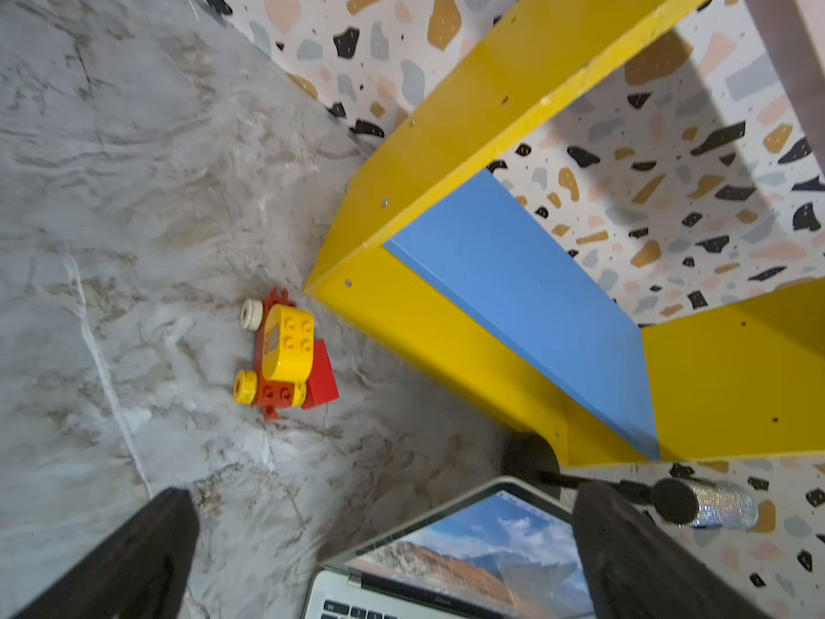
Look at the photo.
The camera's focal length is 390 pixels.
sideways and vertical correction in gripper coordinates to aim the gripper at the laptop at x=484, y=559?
3.2 inches to the right and 9.6 inches down

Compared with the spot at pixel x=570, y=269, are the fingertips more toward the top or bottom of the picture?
bottom

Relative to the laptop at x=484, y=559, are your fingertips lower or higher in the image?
higher

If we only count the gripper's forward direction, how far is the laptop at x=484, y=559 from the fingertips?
5.1 inches

